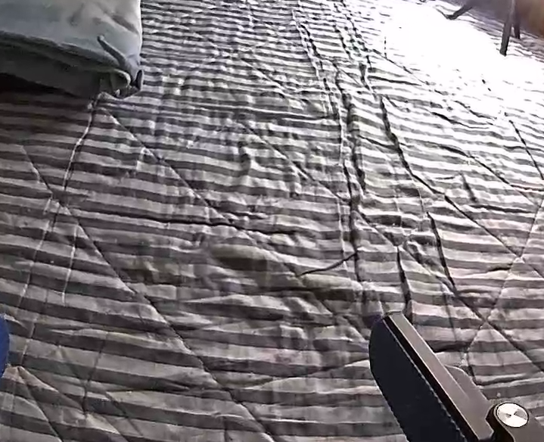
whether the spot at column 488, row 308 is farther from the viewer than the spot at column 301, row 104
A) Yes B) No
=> B
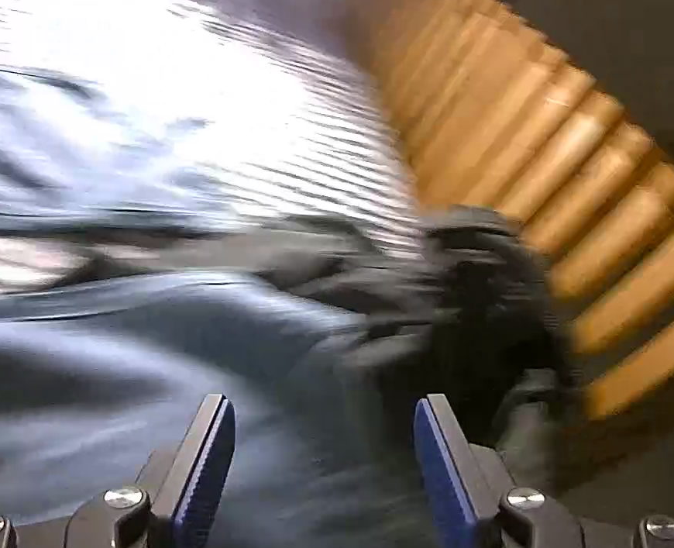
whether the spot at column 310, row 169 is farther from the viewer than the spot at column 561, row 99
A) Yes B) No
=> A
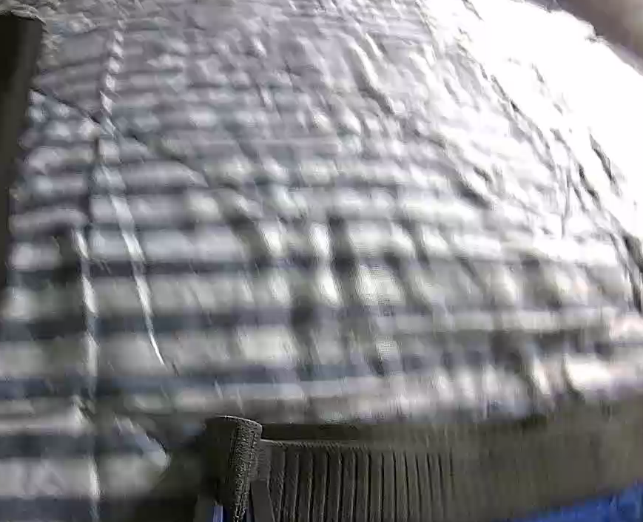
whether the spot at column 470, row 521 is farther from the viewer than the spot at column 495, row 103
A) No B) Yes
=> A
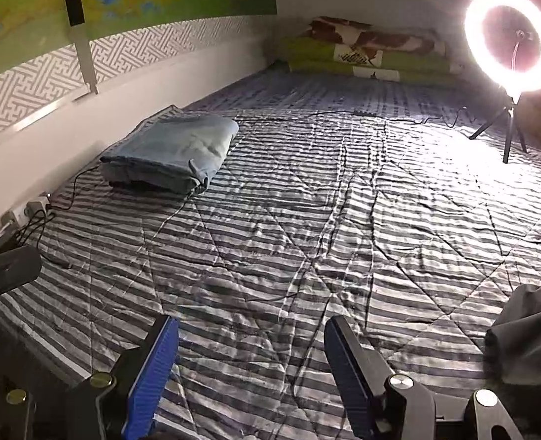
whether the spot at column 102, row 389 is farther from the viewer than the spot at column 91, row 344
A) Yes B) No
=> B
